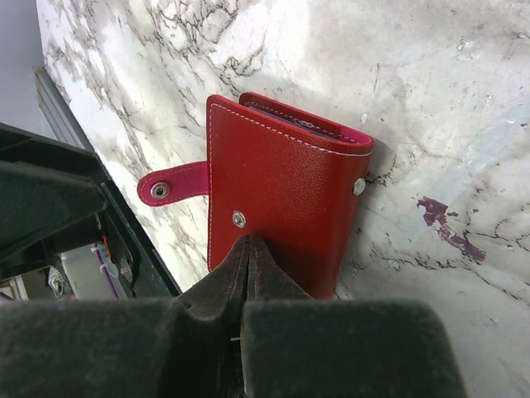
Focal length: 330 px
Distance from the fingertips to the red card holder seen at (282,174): 4.1 centimeters.
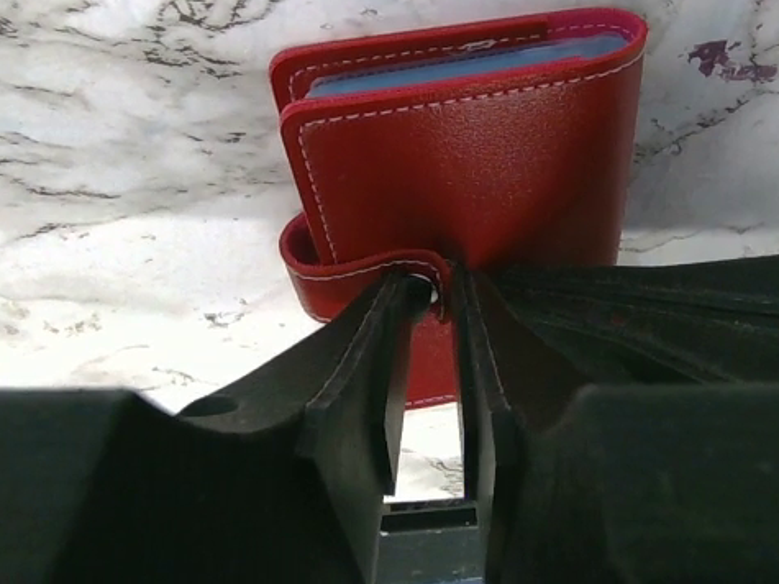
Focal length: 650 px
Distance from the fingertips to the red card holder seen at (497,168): 3.4 centimeters.
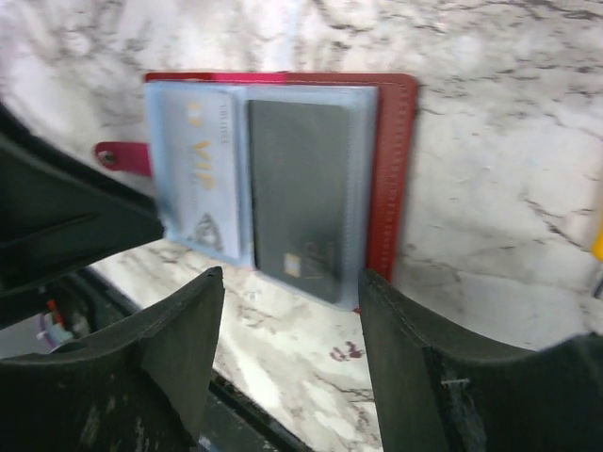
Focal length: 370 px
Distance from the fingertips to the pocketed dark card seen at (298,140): 5.6 centimeters.
